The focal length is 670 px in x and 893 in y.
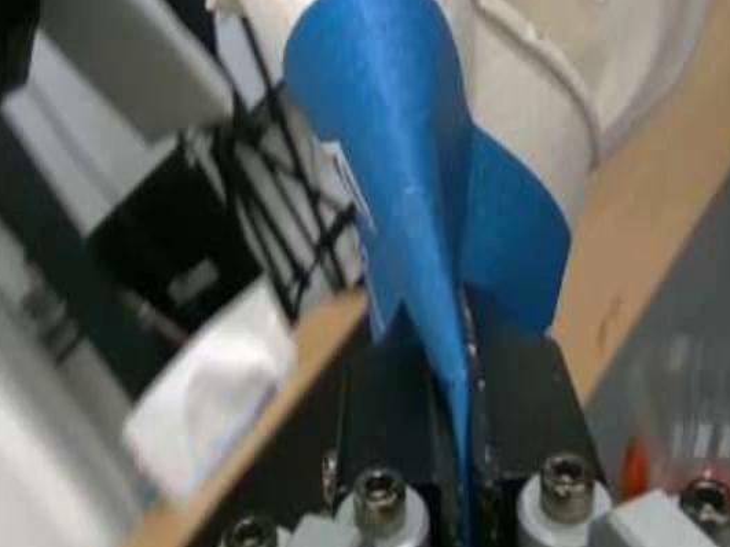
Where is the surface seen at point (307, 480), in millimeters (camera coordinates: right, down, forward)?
(-39, 106, 456)

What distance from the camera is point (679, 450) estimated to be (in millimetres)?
315

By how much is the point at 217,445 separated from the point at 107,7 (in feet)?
2.46

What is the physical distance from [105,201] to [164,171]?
216 mm

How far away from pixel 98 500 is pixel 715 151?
19.72 inches

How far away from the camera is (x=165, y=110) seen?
122.5 cm

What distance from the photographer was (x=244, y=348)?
48.9 centimetres

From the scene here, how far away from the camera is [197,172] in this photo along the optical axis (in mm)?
2412

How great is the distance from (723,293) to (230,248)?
2200 millimetres

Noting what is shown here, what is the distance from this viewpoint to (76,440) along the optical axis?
1.851ft

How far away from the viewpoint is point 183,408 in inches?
18.70

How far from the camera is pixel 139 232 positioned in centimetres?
246.3

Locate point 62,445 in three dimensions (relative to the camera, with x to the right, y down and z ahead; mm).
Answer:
(-234, 100, 523)

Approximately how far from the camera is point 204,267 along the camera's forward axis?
2.50m

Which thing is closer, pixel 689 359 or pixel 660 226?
pixel 689 359

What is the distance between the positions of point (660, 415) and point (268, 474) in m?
0.24

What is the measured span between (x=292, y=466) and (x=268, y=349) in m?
0.07

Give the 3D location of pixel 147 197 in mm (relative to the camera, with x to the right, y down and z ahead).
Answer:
(-785, -207, 2450)

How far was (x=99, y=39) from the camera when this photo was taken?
44.97 inches
